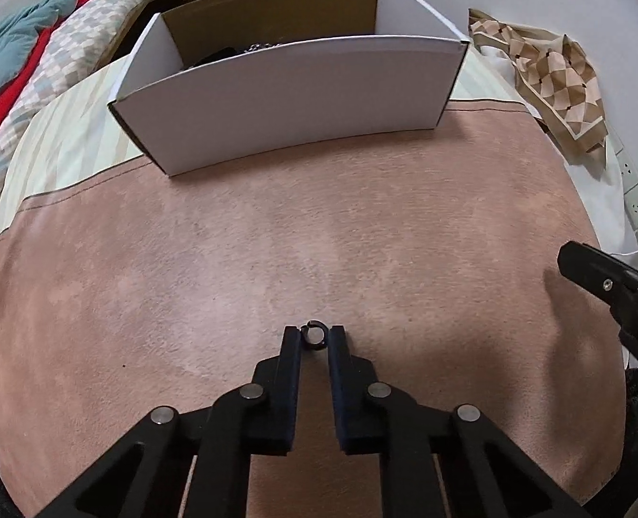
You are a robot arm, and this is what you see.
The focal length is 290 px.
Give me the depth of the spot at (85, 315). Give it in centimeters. Its depth is about 13.7 centimeters.
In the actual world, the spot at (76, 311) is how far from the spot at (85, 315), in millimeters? About 10 millimeters apart.
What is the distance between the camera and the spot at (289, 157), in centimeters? 16.5 centimeters from the camera.
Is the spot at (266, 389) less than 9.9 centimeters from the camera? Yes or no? yes
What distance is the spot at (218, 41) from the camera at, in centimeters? Depth: 17.6 centimeters.
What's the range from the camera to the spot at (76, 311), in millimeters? The depth is 137 millimeters.
